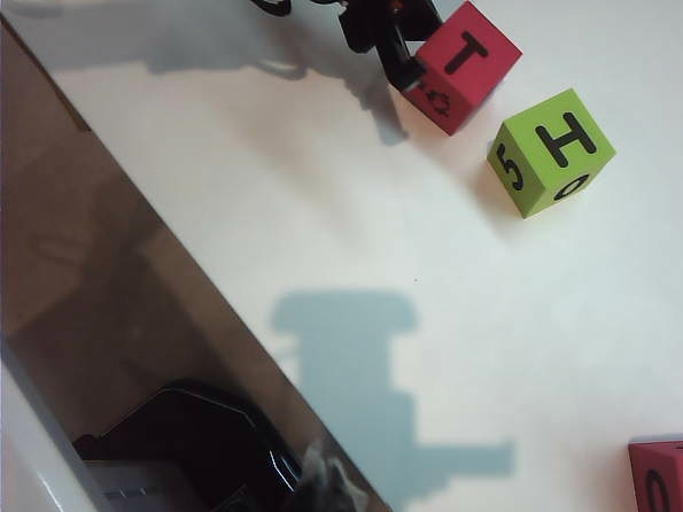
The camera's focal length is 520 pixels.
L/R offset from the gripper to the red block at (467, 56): 6.2 cm to the right
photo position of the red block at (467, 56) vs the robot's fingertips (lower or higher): Higher
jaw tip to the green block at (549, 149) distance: 27.2 cm
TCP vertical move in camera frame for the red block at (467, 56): Up
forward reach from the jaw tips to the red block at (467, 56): 29.5 cm
